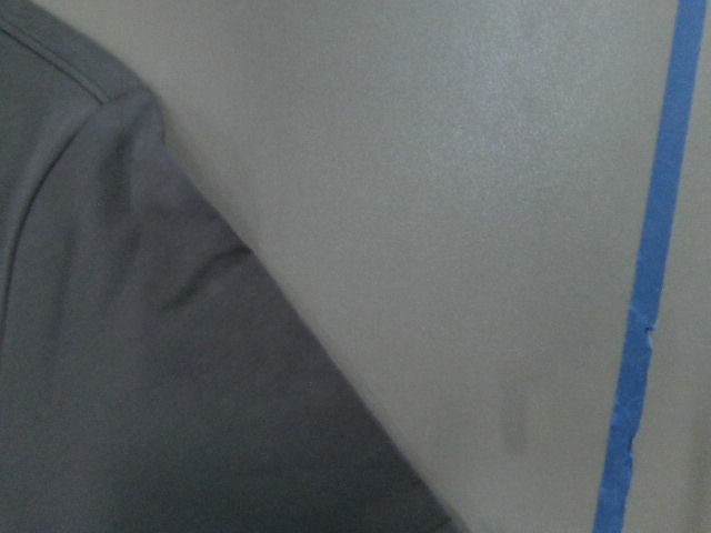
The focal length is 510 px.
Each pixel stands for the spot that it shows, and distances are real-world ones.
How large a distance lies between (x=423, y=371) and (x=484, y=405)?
24 mm

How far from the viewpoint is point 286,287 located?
0.607ft

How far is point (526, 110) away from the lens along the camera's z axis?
185 millimetres

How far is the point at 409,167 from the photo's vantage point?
7.31 inches

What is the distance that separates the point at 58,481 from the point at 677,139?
25.3 centimetres

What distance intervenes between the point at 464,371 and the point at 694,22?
0.491 feet

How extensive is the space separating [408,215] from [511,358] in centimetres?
6.2

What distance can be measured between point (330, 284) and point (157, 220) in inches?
2.68

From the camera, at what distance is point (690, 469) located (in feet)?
0.574

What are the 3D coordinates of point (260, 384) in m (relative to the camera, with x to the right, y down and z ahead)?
(-0.034, 0.043, 0.184)

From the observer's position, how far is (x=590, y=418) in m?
0.178

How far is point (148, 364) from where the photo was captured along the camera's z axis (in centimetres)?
18.6

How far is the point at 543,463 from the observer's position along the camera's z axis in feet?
0.582

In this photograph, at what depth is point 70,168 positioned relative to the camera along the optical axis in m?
0.191

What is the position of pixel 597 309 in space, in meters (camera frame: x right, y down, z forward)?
(0.084, 0.016, 0.180)

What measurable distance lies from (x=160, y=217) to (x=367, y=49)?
0.098 meters

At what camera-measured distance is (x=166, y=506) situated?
7.19 inches

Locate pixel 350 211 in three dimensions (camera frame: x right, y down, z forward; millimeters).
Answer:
(-2, -19, 186)
